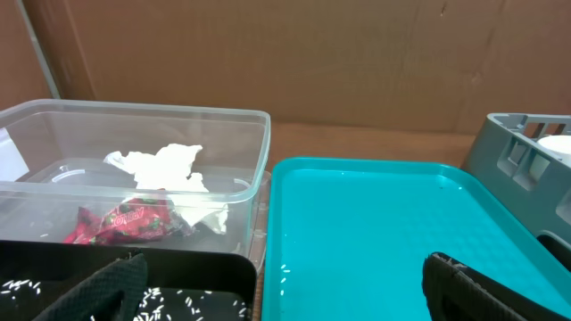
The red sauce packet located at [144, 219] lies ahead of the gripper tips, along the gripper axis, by 0.131 metres.
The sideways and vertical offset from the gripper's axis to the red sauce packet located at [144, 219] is 0.123 metres to the left and 0.083 metres down.
